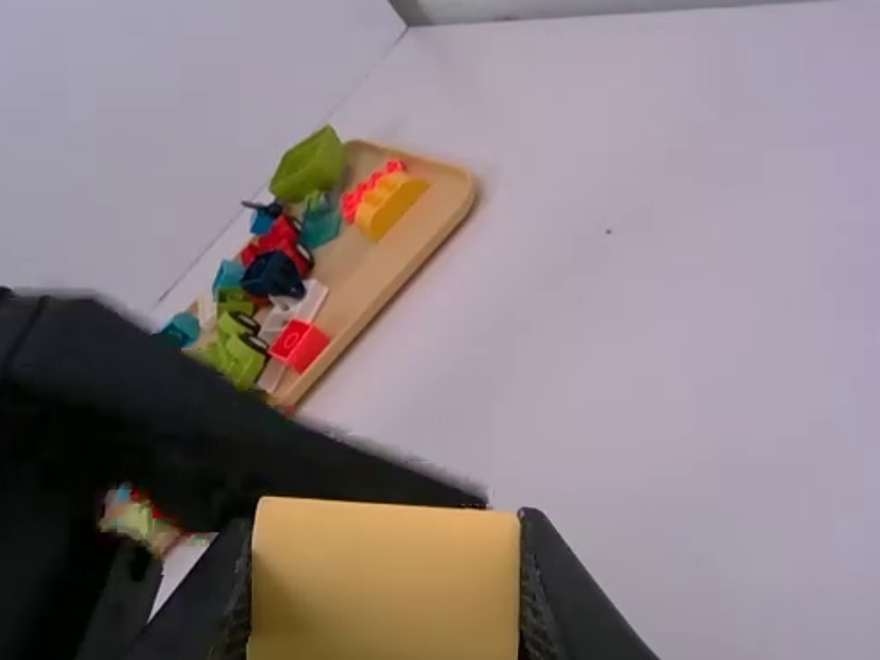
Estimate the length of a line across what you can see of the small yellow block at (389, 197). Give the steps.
Actual span ≈ 5.5 cm
Endpoints: (361, 228), (410, 176)
Apparent span = √((410 - 361)² + (228 - 176)²) = 71 px
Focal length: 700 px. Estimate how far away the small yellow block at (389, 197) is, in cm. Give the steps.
Distance = focal length · actual span / apparent span = 700 · 5.5 / 71 = 54.2 cm
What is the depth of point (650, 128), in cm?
41.6
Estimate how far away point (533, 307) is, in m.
0.383
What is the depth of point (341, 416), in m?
0.435
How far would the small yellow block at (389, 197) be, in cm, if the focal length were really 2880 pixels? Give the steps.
Distance = focal length · actual span / apparent span = 2880 · 5.5 / 71 = 223.1 cm
